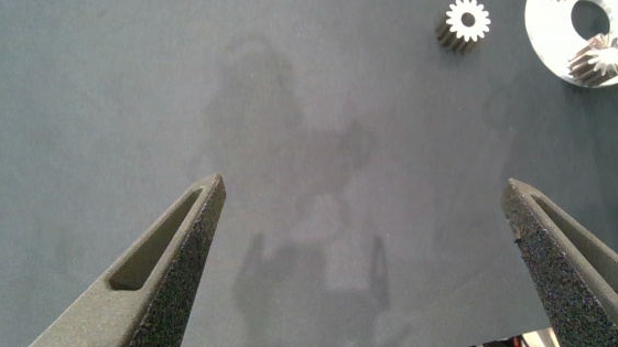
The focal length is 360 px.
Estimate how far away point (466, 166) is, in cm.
34.2
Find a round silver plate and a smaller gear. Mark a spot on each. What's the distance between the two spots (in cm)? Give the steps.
Round silver plate: at (557, 42), depth ≈ 36.3 cm
Smaller gear: at (599, 61), depth ≈ 33.9 cm
Offset across the image ≈ 3.8 cm
Depth offset = 36.3 − 33.9 = 2.4 cm
Straight-line distance = √(offset across the image² + depth offset²) = √(3.8² + 2.4²) = 4.5 cm
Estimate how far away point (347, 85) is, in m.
0.34
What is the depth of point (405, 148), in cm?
33.7
